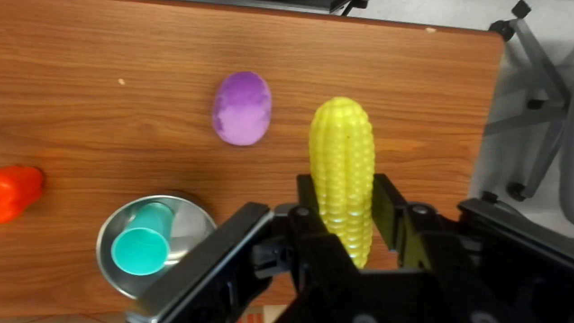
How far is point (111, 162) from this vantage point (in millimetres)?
347

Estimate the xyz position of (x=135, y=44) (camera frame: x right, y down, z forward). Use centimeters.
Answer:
(-14.5, -11.3, 31.9)

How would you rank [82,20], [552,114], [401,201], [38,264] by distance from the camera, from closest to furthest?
1. [401,201]
2. [82,20]
3. [38,264]
4. [552,114]

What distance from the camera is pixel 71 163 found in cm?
34.1

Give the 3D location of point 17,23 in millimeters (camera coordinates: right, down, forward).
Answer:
(-243, -125, 300)

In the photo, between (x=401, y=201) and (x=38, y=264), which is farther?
(x=38, y=264)

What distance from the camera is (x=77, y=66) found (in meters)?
0.317

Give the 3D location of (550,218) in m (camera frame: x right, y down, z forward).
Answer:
(1.124, 0.241, 1.406)

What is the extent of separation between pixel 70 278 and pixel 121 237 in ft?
0.442

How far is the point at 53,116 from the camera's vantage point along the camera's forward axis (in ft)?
1.069

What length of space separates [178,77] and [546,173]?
1.521 m

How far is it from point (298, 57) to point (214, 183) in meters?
0.164

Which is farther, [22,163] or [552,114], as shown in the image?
[552,114]

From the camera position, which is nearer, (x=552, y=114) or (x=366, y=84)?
(x=366, y=84)

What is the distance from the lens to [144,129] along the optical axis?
34.2cm

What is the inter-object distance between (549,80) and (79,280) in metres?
1.313

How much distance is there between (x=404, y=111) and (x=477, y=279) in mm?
327

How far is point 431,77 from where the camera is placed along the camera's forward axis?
0.380 metres

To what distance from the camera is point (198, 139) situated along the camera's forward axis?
0.354 metres

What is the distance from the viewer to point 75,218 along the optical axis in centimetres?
35.7

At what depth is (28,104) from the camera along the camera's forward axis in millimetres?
319

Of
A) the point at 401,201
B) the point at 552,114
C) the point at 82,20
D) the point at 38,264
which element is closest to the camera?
the point at 401,201

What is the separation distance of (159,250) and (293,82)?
0.215 meters
